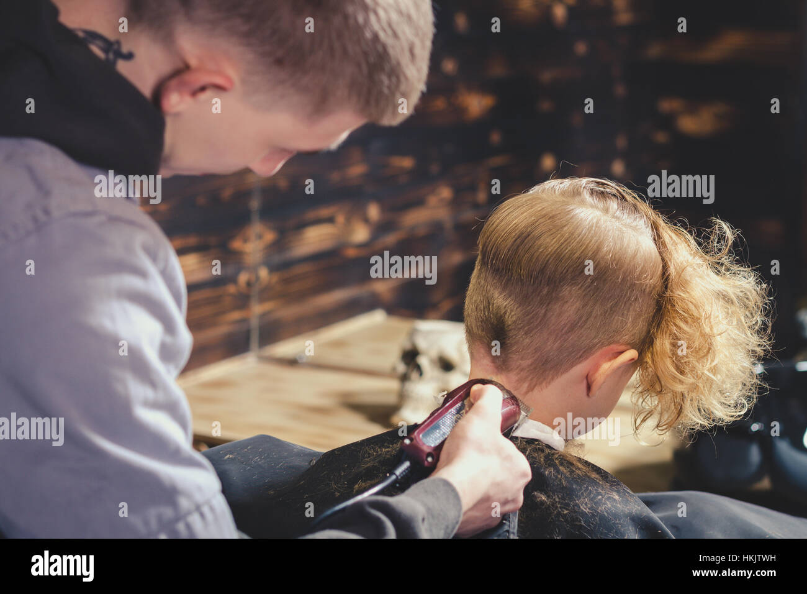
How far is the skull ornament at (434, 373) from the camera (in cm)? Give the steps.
Opposite edges: (435, 320), (420, 422)
Physical size ≈ 20.9 cm
Apparent size = sqrt((435 - 420)^2 + (422 - 320)^2) = 103 px
Focal length ≈ 790 px
Distance = focal length * physical size / apparent size = 790 * 20.9 / 103 = 160.3 cm
